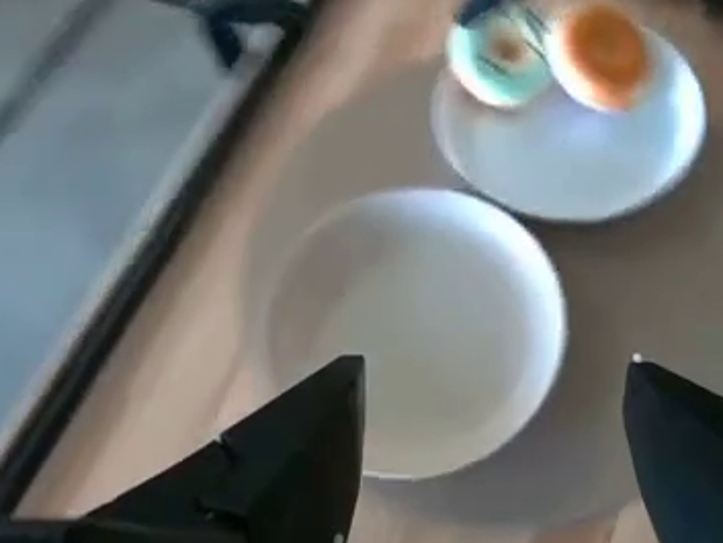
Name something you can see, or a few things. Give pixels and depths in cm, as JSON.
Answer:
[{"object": "green-and-white donut", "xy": [500, 56], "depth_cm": 50.2}, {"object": "orange donut", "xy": [607, 52], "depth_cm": 46.7}]

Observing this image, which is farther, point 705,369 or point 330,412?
point 705,369

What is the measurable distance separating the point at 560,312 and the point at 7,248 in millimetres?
1597

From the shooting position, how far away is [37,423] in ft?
1.569

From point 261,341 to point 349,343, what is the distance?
0.059 metres

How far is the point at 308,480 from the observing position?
0.243 feet

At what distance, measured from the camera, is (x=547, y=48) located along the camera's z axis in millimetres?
487

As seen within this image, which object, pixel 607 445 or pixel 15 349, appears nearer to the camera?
pixel 607 445

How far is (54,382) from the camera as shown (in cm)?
48.7

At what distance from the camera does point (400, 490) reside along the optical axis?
0.414m

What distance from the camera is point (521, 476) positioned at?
15.76 inches

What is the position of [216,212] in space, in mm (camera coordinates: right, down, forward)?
(-112, -46, 539)

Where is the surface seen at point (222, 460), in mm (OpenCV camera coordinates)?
(-14, 20, 71)

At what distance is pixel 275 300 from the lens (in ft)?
1.492

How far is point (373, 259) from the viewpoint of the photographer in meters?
0.475

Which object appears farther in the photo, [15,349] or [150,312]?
[15,349]

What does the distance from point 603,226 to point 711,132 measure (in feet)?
0.393

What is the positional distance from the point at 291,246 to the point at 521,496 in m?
0.244
